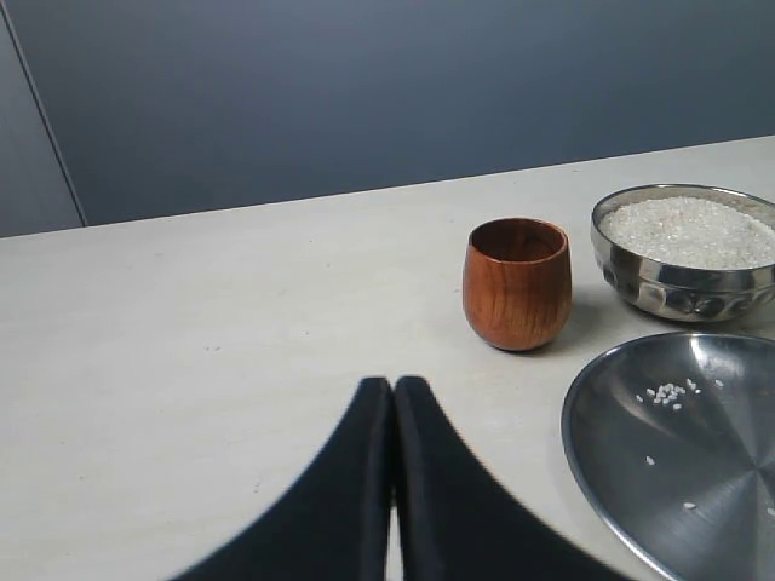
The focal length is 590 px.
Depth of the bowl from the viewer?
407 millimetres

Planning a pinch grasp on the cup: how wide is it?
70 millimetres

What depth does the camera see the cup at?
378 millimetres

